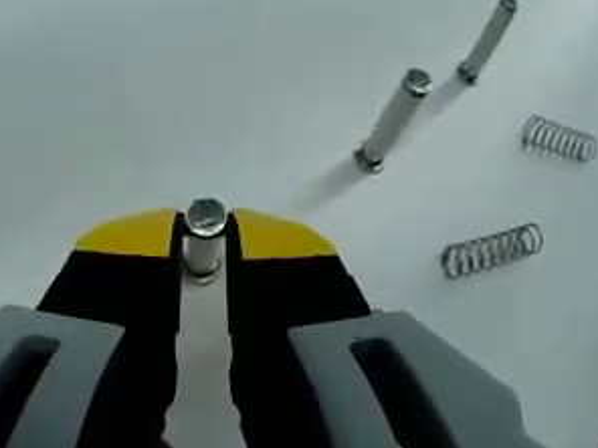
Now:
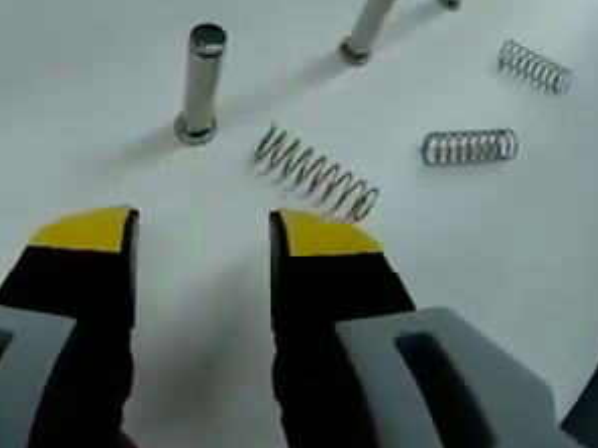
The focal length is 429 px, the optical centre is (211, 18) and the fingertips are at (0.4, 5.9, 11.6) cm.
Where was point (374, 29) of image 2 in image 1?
[391, 139]
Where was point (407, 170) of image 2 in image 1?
[428, 286]
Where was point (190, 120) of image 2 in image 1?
[195, 264]
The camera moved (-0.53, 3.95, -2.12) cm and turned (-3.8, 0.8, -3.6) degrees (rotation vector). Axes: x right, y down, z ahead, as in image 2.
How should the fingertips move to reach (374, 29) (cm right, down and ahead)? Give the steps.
Match in image 1: (391, 139)
Lens distortion: too large to triangulate
Depth: about 19.0 cm
Right of the camera: about 7.6 cm
Down from the camera: about 0.5 cm
Offset = (right, down, depth) - fingertips = (7.6, 0.5, 19.0) - (0.4, 5.9, 11.6) = (7.2, -5.4, 7.4) cm
If I closed now, would that point be between the fingertips? no
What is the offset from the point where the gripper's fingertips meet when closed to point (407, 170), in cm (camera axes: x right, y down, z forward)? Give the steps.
Match in image 1: (428, 286)
Lens distortion: too large to triangulate
Depth: about 16.6 cm
Right of the camera: about 8.6 cm
Down from the camera: about 6.7 cm
Offset = (right, down, depth) - fingertips = (8.6, 6.7, 16.6) - (0.4, 5.9, 11.6) = (8.2, 0.8, 5.0) cm
If I closed now, would that point be between the fingertips? no
